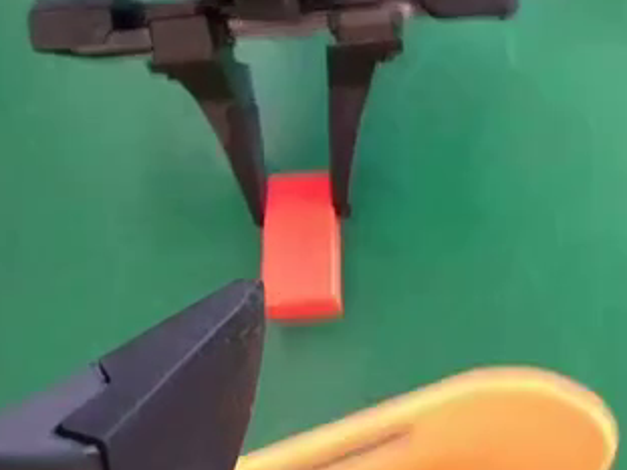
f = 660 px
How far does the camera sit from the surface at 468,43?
13.4 in
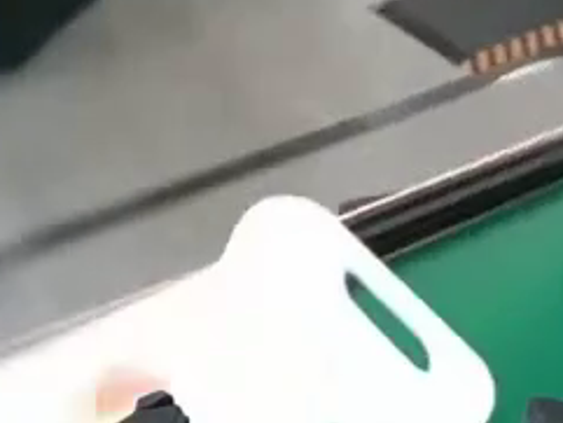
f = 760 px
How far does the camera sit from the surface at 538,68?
84.1 in
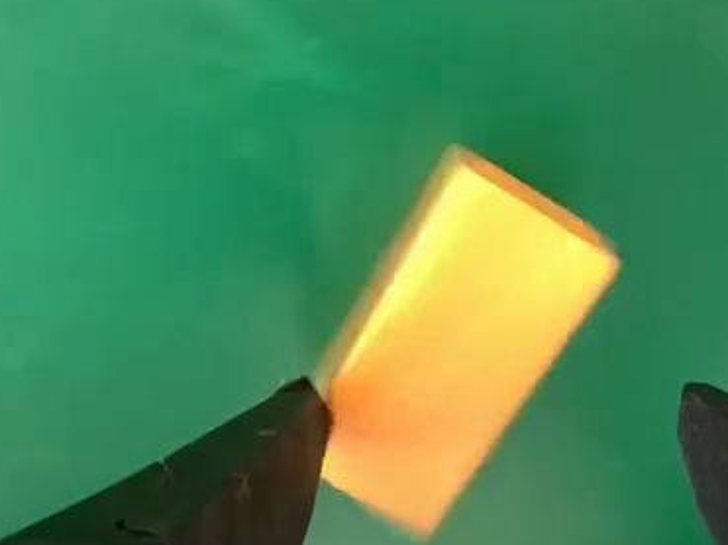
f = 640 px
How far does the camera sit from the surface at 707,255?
5.3 in
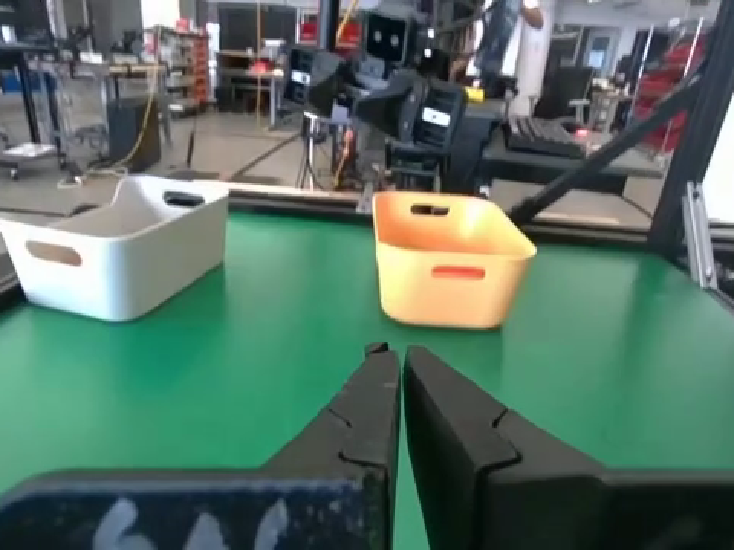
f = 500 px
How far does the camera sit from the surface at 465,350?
18.0 in
